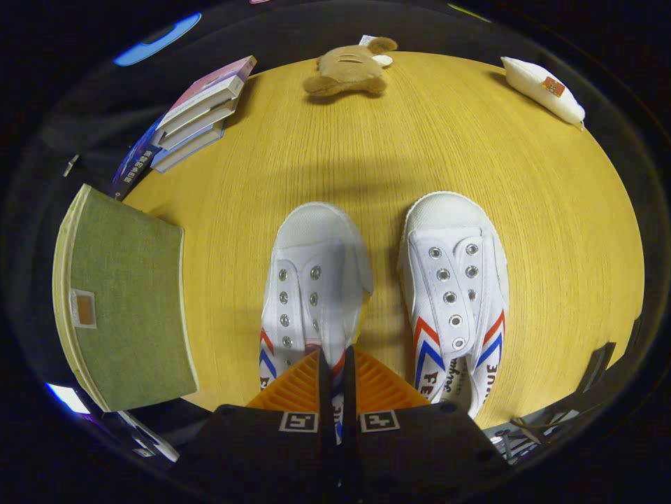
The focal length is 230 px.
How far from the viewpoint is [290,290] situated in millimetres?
158

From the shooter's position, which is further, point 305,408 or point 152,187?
point 152,187

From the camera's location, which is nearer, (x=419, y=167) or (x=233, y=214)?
(x=419, y=167)

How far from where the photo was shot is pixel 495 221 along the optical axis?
181mm

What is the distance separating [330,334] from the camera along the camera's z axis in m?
0.130

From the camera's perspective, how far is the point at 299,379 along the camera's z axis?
0.099 m

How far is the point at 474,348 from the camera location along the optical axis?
0.402 feet

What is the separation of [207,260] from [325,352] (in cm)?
20.7

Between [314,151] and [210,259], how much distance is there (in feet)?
0.649

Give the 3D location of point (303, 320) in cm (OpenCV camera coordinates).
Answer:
(-2.2, 5.3, 14.8)

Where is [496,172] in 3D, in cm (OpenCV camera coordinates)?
(17.5, -10.2, 19.1)

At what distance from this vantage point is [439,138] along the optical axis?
0.714 feet

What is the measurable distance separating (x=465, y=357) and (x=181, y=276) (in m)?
0.333

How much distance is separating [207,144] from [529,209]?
1.606ft

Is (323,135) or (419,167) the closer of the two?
(419,167)

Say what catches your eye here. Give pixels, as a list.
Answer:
- plush toy (349, 68)
- white pouch (543, 87)
- storage box (120, 308)

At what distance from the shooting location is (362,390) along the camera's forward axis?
88mm

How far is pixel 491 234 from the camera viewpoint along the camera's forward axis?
0.144 metres
